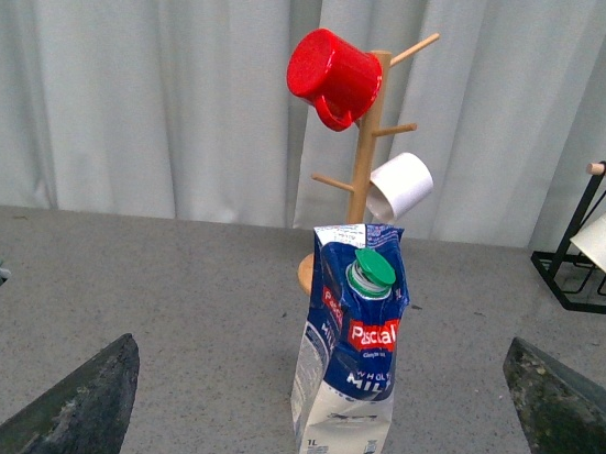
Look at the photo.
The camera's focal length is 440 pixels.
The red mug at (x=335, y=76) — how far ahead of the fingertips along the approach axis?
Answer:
14.3 inches.
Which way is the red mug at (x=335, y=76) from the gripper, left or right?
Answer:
Right.
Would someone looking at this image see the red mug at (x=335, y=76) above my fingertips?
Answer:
Yes.
